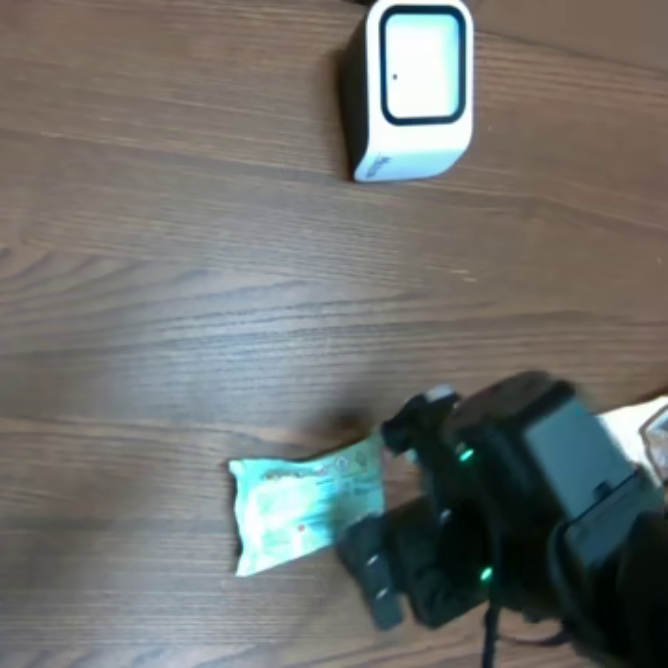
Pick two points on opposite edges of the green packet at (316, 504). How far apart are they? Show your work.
True span ≈ 12.1 cm
Endpoints: (235, 519), (383, 492)
Apparent span = √((383 - 235)² + (519 - 492)²) = 150 px
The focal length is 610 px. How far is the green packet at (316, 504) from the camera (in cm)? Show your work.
Depth = focal length × true span / apparent span = 610 × 12.1 / 150 = 49.2 cm
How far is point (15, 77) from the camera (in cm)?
45.5
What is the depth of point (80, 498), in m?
0.436
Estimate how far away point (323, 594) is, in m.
0.471
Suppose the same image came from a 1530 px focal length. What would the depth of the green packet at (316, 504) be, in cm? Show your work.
Depth = focal length × true span / apparent span = 1530 × 12.1 / 150 = 123.4 cm
